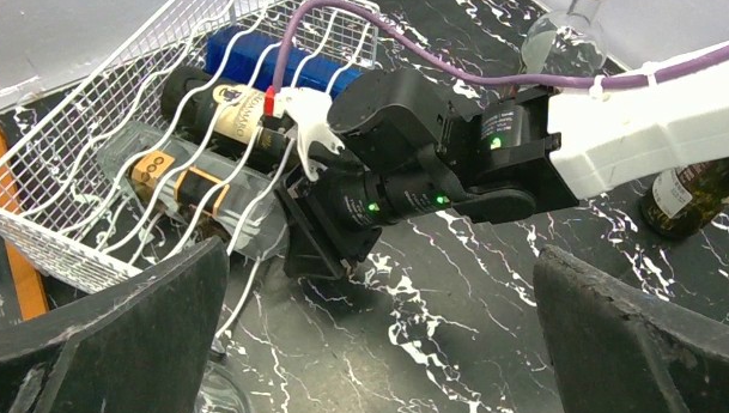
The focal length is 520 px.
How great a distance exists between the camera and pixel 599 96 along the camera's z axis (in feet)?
1.020

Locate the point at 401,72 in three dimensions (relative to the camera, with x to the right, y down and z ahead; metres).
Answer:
(0.025, -0.089, 0.339)

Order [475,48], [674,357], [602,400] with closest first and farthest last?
[674,357] → [602,400] → [475,48]

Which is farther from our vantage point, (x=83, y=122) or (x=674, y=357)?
(x=83, y=122)

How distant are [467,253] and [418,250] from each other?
5.5cm

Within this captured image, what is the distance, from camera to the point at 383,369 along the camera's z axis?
50.3cm

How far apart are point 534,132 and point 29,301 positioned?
0.473 meters

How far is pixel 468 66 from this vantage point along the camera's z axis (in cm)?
73.1

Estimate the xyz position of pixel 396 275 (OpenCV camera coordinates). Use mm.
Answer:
(35, 73, 554)

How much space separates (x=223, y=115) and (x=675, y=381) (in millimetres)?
531

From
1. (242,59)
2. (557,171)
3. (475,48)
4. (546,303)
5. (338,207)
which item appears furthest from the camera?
(475,48)

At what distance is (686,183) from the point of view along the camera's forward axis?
1.751 ft

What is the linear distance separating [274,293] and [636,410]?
1.543 ft

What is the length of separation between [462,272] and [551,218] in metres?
0.134

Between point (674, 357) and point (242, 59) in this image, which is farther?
point (242, 59)

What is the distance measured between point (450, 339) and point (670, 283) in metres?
0.267

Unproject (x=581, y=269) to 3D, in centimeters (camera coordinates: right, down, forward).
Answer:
(4.9, 1.4, 11.5)

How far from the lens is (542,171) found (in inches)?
12.82

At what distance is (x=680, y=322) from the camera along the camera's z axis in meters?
0.084

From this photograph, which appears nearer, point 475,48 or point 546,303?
point 546,303

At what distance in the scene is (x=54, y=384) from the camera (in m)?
0.075

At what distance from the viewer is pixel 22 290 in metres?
0.499

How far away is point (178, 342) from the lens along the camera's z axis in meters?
0.118
